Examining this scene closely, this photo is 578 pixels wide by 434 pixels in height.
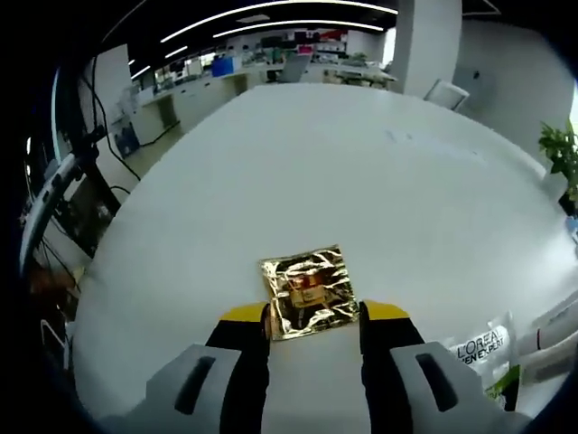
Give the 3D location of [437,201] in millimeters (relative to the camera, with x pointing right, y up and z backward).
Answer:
(159, 25, -194)

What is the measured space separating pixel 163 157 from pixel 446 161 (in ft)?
1.754

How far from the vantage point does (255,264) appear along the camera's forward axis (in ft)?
0.482

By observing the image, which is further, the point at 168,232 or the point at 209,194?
the point at 209,194

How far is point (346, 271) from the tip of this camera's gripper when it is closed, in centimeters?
3.8

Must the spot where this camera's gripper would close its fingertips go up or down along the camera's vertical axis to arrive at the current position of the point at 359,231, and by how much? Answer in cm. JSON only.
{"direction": "up", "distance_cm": 4.2}

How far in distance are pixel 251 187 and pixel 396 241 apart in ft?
0.533

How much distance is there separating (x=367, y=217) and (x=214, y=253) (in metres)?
0.145

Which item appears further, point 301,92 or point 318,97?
point 301,92

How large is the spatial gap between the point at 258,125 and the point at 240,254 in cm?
28.6

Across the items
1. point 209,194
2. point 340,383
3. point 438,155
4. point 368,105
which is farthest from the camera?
point 368,105

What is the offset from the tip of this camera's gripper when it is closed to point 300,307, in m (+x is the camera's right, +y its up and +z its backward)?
(-0.003, -0.009, 0.001)

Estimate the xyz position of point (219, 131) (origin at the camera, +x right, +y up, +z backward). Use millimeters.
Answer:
(-179, 184, -328)

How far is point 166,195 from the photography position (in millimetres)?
206

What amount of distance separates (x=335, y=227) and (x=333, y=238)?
0.012m

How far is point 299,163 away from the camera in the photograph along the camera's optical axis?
0.237 metres

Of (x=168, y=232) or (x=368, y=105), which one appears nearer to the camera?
(x=168, y=232)

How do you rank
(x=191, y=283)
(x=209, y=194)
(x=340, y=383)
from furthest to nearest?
(x=209, y=194)
(x=191, y=283)
(x=340, y=383)

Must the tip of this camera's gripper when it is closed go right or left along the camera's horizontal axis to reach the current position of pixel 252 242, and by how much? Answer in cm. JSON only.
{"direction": "left", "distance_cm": 4.5}

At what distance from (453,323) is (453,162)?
0.952 feet

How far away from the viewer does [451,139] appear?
0.341 metres

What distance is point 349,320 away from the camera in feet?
0.383

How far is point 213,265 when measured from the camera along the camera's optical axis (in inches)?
5.71

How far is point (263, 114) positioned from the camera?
0.380 m

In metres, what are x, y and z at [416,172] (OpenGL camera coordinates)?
(0.153, 0.070, -0.231)

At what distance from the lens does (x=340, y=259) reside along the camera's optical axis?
0.483 ft

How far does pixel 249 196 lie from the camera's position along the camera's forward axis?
0.198 m
